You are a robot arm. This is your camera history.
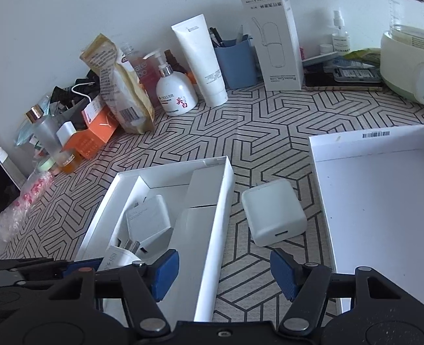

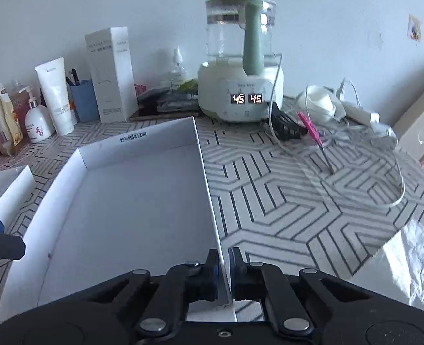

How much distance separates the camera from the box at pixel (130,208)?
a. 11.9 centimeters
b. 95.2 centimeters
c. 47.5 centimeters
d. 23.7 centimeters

d

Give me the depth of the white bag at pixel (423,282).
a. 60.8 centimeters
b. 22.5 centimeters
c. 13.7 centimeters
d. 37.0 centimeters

c

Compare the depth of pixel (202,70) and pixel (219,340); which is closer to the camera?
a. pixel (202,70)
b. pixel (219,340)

b

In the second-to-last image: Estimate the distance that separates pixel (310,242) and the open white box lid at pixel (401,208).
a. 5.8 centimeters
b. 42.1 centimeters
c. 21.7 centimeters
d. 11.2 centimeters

d

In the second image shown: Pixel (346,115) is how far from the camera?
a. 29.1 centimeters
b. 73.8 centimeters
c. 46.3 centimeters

c

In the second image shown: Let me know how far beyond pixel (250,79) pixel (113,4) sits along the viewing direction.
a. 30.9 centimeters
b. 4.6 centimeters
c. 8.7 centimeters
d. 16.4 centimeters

c

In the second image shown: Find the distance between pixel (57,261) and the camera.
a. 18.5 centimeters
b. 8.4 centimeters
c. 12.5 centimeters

a

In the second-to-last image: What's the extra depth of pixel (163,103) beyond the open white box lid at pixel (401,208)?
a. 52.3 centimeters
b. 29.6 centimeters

b

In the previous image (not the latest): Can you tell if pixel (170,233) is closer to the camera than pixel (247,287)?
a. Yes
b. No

b

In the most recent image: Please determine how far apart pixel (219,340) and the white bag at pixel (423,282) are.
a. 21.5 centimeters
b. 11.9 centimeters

a

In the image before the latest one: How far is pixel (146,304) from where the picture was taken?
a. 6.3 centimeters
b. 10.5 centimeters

a

